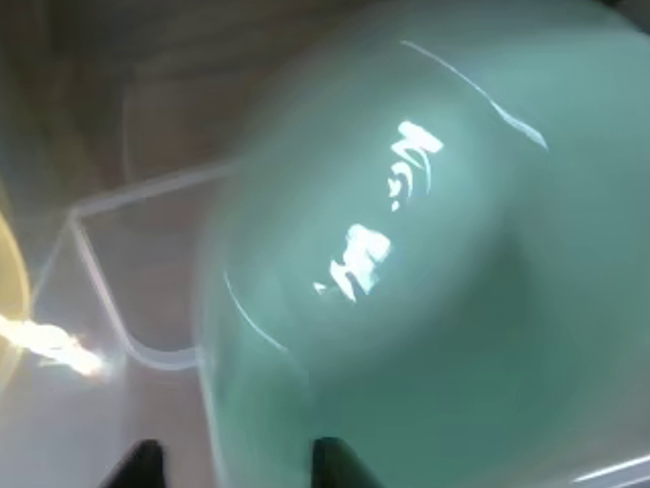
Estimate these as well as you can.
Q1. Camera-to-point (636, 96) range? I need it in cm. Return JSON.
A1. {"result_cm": 20.8}

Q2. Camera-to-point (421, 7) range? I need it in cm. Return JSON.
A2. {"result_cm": 20.5}

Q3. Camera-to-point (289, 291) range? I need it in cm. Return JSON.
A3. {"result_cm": 22.6}

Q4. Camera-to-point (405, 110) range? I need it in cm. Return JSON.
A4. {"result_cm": 21.1}

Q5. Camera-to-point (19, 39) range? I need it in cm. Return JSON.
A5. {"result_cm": 18.0}

